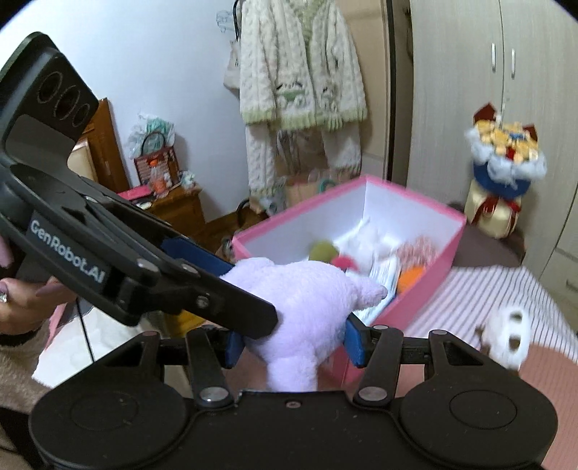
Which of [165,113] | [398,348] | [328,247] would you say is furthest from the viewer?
[165,113]

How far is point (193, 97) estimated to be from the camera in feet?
3.95

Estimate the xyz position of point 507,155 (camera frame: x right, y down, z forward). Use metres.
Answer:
(0.552, -0.257, 0.492)

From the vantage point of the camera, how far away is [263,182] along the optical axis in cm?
109.9

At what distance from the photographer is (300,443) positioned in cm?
4.3

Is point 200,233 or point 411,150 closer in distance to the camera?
point 411,150

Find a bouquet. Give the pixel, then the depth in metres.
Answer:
(506, 152), 0.491 metres

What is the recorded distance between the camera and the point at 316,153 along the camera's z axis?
144.2cm

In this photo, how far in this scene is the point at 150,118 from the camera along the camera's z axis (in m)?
1.10

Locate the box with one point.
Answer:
[426, 289]

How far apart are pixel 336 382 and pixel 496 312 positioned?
0.23m

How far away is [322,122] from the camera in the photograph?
99.4 cm

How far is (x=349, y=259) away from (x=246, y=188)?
1.46 metres

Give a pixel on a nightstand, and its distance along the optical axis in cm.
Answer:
(173,206), 112.3 cm

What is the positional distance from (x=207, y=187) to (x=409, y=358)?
1.62 m

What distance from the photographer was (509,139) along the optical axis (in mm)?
487

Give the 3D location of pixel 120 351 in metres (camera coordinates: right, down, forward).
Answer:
(-0.055, 0.031, 0.069)

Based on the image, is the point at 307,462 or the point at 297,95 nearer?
the point at 307,462

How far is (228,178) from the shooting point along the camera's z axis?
1598 millimetres

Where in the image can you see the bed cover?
(542, 380)

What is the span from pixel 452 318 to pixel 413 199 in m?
0.20
